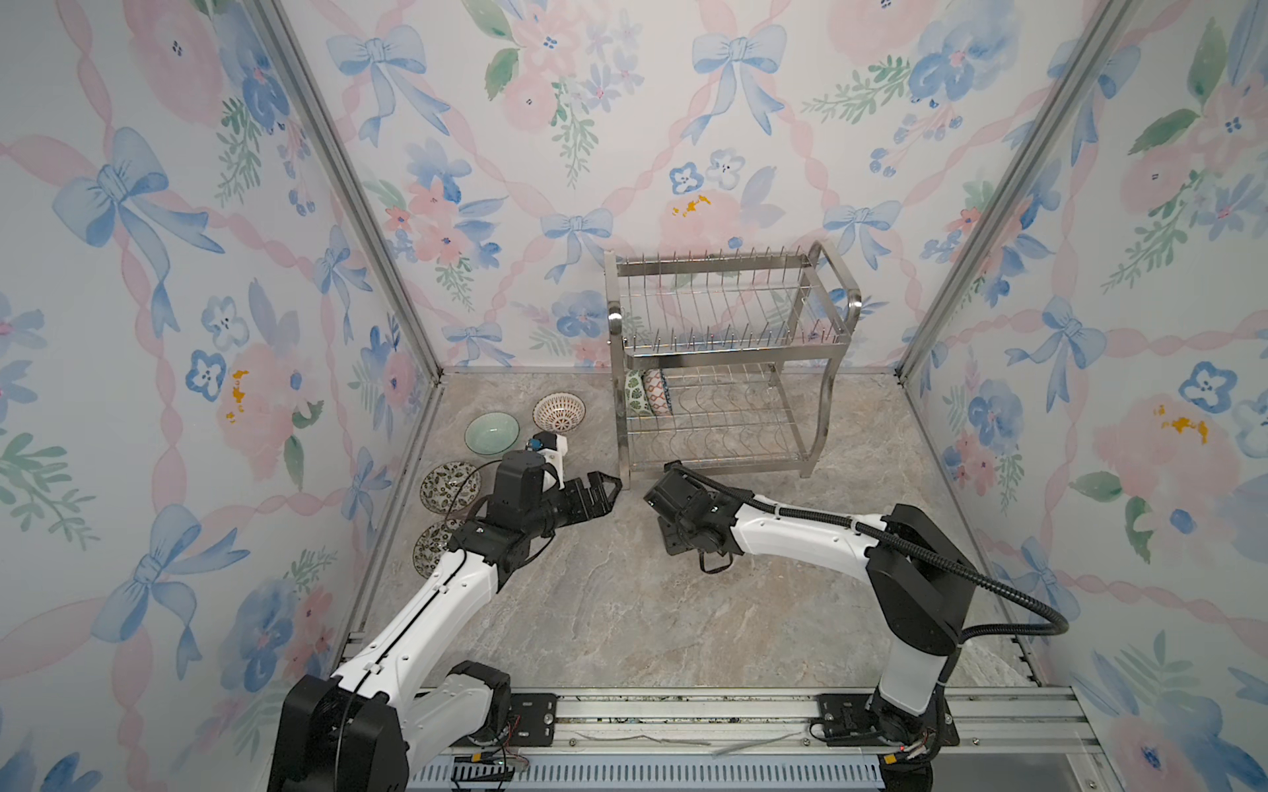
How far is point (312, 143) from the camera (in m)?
0.815
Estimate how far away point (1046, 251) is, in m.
0.842
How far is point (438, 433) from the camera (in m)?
1.112
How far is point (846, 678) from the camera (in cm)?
79.8
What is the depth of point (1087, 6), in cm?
72.0
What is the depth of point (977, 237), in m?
0.969
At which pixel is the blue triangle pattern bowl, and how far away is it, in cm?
(653, 380), 103.7 cm
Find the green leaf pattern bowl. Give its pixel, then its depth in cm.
(636, 402), 103.4 cm
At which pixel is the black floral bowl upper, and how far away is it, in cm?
(448, 487), 100.2 cm
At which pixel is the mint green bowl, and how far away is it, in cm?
(492, 433), 107.4 cm
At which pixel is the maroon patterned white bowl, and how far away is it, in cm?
(560, 411), 112.8 cm
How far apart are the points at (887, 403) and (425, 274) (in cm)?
108.6
